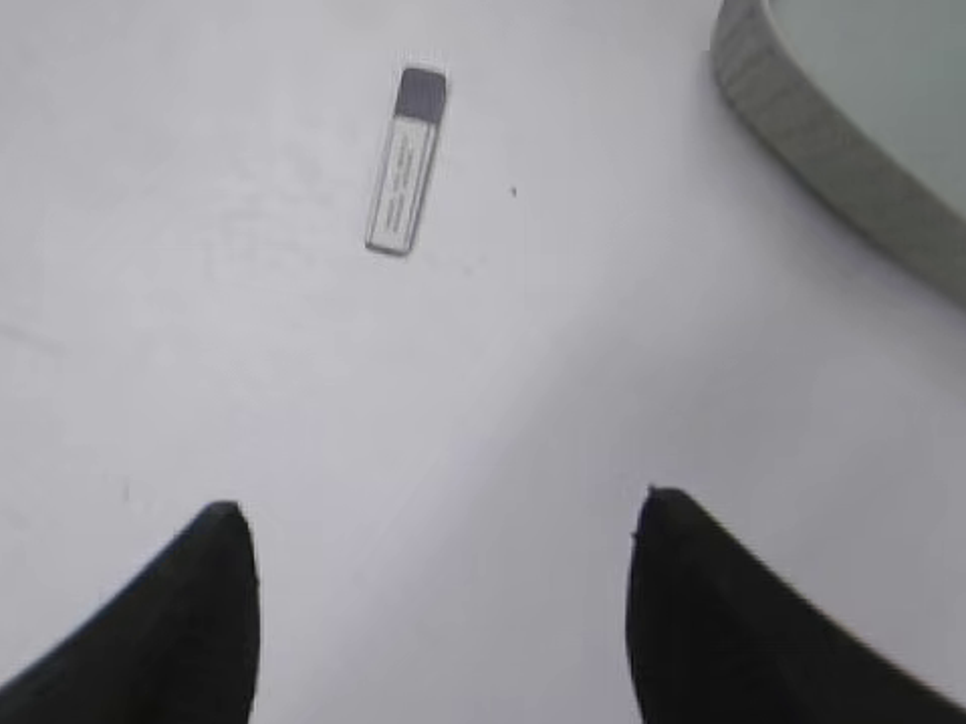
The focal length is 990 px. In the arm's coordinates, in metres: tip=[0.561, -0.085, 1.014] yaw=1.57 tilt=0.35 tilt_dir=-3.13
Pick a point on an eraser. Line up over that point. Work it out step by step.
Eraser: pixel (408, 158)
Spot straight below the gripper: (437, 388)
Gap right in the picture ≈ -0.009 m
Gap up in the picture ≈ 0.079 m
Picture right, in the arm's axes = (cos(yaw), sin(yaw)) = (cos(1.57), sin(1.57)) = (0.001, 1.000)
Picture up, in the arm's axes = (-sin(yaw), cos(yaw)) = (-1.000, 0.001)
Move = gap right × picture right + gap up × picture up = -0.009 × (0.001, 1.000) + 0.079 × (-1.000, 0.001) = (-0.079, -0.009) m
Target = tip + move = (0.561, -0.085) + (-0.079, -0.009) = (0.482, -0.094) m
Distance to move = √((-0.079)² + (-0.009)²) = 0.080 m
Lined up to begin with (within 0.02 m)? 0.080 ≥ 0.02, so no
